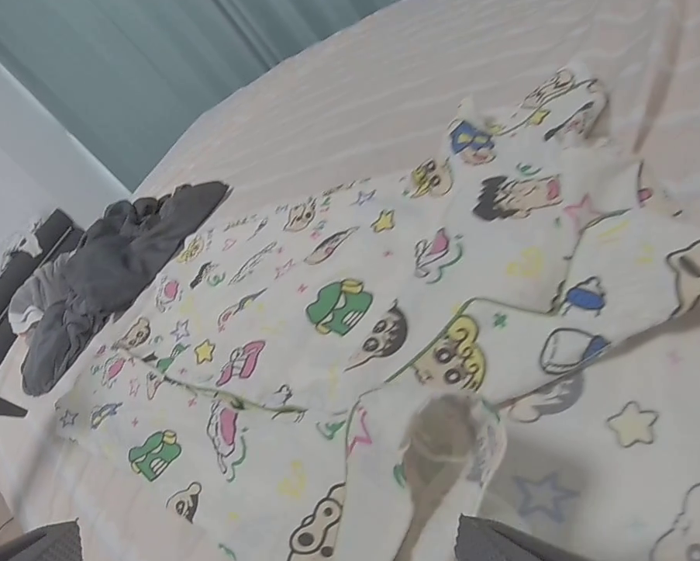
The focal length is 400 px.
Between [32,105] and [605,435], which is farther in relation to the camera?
[32,105]

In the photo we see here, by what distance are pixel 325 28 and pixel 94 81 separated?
139.9 cm

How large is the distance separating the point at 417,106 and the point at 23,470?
695mm

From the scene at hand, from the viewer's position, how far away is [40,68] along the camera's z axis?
185.9 cm

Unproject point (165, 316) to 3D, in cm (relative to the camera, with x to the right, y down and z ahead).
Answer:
(-21.7, 4.1, 44.0)

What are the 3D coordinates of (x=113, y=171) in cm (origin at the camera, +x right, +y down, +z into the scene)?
(-161.0, -80.3, 246.5)

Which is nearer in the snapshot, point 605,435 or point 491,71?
point 605,435

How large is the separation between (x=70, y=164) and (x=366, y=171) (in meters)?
2.666

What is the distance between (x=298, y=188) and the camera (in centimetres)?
49.4

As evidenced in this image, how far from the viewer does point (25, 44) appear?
1.723 meters

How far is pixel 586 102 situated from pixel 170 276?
0.494m

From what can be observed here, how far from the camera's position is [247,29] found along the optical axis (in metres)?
1.576

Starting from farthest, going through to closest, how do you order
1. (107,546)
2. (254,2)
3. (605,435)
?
(254,2) > (107,546) > (605,435)

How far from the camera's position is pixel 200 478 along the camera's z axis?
238 millimetres

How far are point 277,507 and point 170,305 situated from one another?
0.330m

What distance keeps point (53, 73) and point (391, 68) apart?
236.1 cm

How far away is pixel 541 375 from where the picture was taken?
0.185 metres

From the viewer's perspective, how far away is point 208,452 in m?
0.249

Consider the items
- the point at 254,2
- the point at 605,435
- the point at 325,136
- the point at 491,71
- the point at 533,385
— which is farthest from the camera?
the point at 254,2

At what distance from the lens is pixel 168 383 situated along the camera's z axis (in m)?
0.309

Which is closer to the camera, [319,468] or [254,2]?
[319,468]

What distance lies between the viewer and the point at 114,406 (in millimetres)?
341

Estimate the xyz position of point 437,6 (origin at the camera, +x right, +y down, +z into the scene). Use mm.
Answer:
(221, -615, 839)
